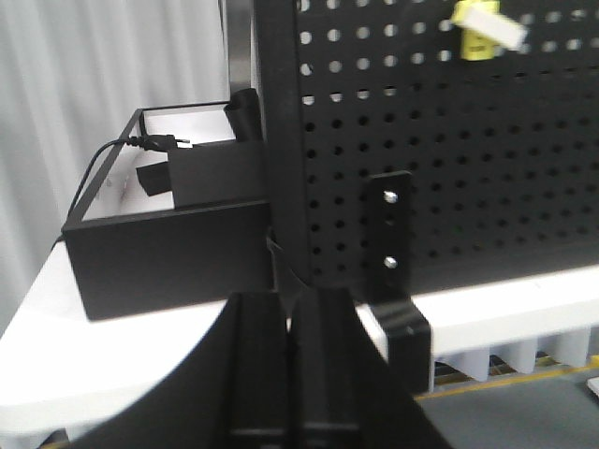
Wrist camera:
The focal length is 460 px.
How far does the black bracket at pixel (393, 243) lie from the point of view of this shot? Answer in millimetres. Roughly is fine.
Answer: 297 millimetres
How far off is point (259, 375) from whoever took this picture? Answer in millimetres. Roughly is fine.
Answer: 81 millimetres
Between the white table at pixel (112, 355) and the black box at pixel (164, 234), what's the distance? Answer in millimetres. Roughly is fine.
Answer: 81 millimetres
